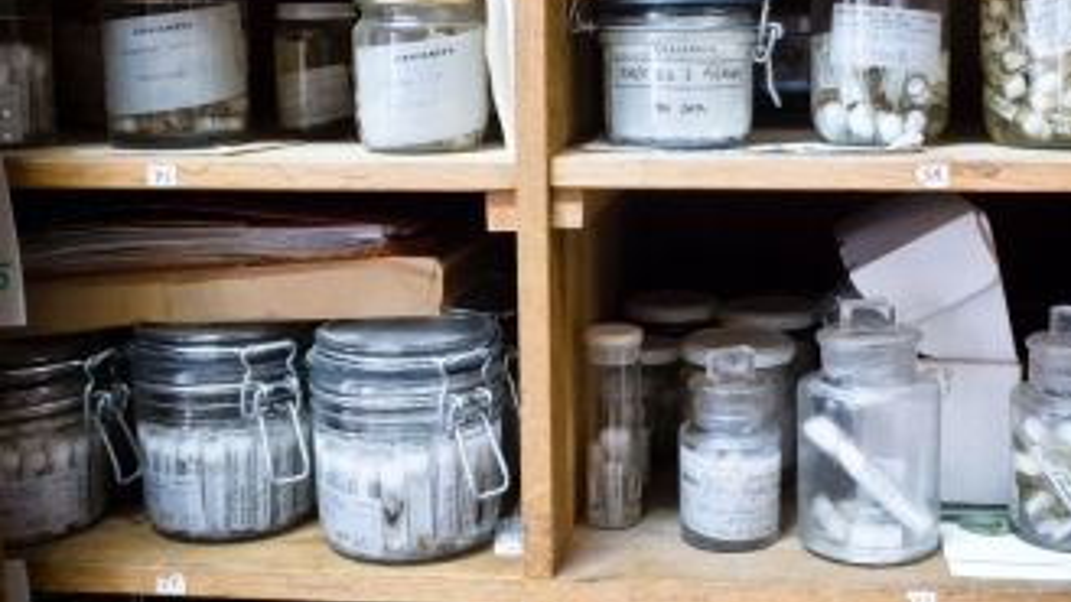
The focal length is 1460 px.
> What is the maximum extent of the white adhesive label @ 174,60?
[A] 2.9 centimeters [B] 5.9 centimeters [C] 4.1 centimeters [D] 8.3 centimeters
D
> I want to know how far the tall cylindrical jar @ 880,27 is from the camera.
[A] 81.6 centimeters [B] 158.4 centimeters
A
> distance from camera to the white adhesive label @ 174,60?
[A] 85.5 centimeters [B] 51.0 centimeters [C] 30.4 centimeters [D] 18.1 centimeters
A
